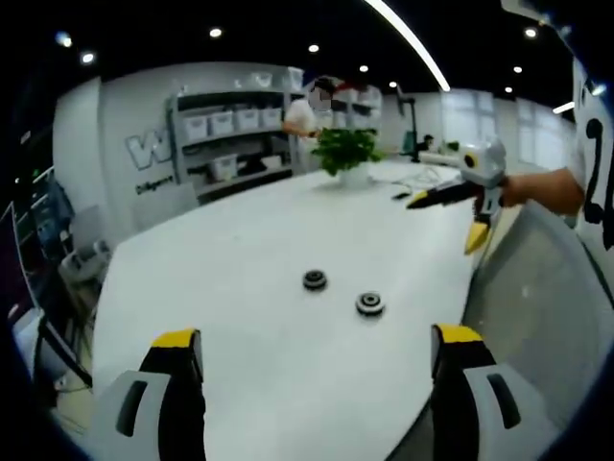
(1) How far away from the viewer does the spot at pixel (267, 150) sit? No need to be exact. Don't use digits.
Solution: Two hundred eighty-nine centimetres
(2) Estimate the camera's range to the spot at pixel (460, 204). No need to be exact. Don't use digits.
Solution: Sixty-six centimetres
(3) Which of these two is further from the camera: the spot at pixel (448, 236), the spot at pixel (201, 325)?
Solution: The spot at pixel (448, 236)
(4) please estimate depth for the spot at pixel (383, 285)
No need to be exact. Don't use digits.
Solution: Thirty-three centimetres
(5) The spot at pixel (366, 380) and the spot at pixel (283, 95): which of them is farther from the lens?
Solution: The spot at pixel (283, 95)
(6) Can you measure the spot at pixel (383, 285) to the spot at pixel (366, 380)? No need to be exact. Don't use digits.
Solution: Eighteen centimetres
